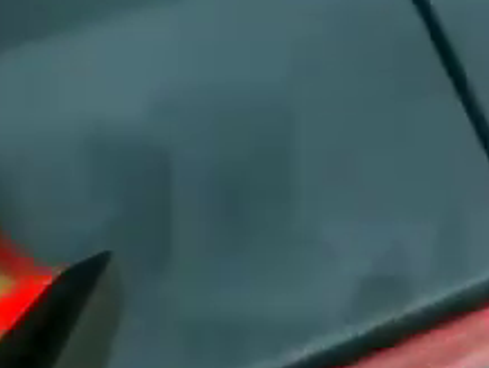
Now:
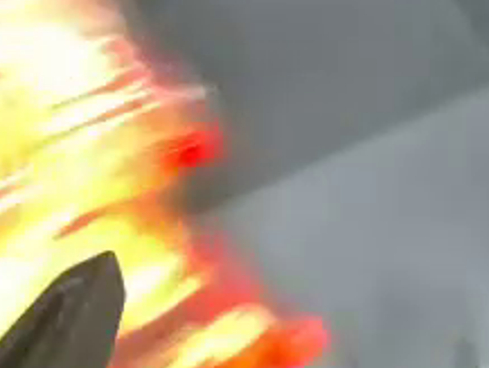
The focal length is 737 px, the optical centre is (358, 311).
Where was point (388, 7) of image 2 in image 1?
out of view
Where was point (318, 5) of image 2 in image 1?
out of view
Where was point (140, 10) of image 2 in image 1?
out of view
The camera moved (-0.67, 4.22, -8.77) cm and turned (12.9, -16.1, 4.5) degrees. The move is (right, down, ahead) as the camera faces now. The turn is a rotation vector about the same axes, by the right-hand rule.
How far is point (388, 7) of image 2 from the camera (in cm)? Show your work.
Match in image 1: out of view, so can't triangulate
Depth by eye ≈ 41.4 cm
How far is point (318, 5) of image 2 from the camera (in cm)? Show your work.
Match in image 1: out of view, so can't triangulate
Depth by eye ≈ 42.1 cm
